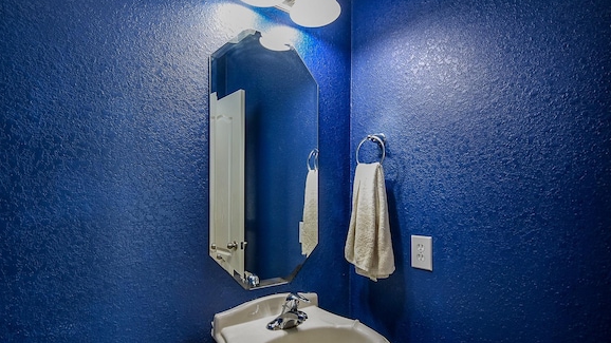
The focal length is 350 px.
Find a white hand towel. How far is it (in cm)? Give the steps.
Pixel: (370, 225)
Opposite edges: (367, 164), (373, 280)
Size in the image = sqrt((373 - 367)**2 + (280 - 164)**2) = 116 px
Physical size ~ 38.4 cm
Depth = focal length * physical size / size in the image = 350 * 38.4 / 116 = 115.9 cm
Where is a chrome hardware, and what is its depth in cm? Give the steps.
Pixel: (290, 313)
Opposite edges: (275, 329), (304, 297)
Size in the image = sqrt((304 - 275)**2 + (329 - 297)**2) = 43 px
Physical size ~ 13.0 cm
Depth = focal length * physical size / size in the image = 350 * 13.0 / 43 = 105.8 cm
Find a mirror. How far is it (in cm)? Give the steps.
Pixel: (262, 160)
Opposite edges: (258, 32), (264, 285)
Size in the image = sqrt((264 - 258)**2 + (285 - 32)**2) = 253 px
Physical size ~ 82.4 cm
Depth = focal length * physical size / size in the image = 350 * 82.4 / 253 = 114.0 cm
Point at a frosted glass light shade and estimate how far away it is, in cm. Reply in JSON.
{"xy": [315, 5], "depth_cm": 109.5}
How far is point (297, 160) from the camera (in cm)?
123.6
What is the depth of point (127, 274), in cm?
91.3
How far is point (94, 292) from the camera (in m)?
0.88
